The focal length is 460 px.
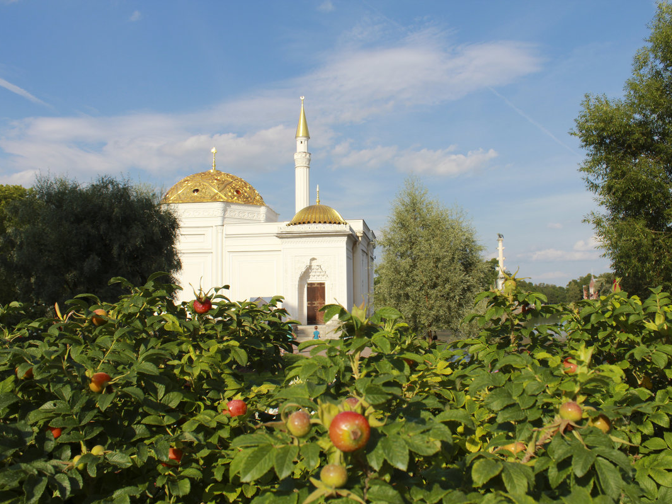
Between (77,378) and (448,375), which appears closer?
(77,378)

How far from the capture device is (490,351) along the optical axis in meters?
2.30

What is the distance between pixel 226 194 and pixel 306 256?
9.98 m

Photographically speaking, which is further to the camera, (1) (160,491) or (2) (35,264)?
(2) (35,264)

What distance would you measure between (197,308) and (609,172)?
11029mm

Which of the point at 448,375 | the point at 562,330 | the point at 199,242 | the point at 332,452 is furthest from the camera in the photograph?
the point at 199,242

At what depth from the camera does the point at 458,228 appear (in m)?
12.6

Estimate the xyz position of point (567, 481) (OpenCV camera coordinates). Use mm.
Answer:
(714, 707, 1416)

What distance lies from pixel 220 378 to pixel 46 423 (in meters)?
0.71

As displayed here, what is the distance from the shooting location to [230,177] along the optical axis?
3596 cm

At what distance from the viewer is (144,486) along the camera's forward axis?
1.78 meters

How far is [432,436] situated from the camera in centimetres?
117

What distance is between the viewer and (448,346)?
8.83 feet

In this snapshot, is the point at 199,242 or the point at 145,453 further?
the point at 199,242

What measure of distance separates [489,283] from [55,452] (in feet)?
39.6

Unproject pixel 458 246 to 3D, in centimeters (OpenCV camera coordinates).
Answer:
(325, -16, 1224)

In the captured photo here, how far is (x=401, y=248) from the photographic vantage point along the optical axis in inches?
489

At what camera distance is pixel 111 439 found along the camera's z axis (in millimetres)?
1818

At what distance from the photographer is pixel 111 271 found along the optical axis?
1649cm

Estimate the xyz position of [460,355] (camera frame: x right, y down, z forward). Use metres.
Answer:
(0.71, 0.59, 2.65)

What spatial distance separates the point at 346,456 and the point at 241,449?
0.30m

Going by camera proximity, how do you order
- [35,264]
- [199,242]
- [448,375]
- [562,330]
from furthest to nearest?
[199,242] > [35,264] > [562,330] > [448,375]

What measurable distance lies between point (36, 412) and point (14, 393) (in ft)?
0.95
